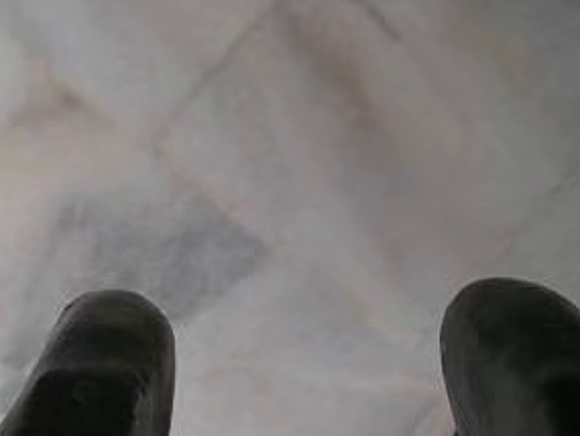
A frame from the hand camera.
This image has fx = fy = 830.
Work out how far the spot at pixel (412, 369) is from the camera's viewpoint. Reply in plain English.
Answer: It's about 64.8 cm away.
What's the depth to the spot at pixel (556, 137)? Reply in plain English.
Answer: Looks like 66.4 cm.
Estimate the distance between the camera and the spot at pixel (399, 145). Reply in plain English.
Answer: Around 67.6 cm.
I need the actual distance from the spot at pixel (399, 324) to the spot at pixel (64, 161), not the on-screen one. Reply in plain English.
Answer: That's roughly 31.0 cm.
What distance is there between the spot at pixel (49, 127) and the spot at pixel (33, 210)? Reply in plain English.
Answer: About 7.2 cm.
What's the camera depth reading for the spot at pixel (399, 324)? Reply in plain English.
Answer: Roughly 65.4 cm from the viewpoint.
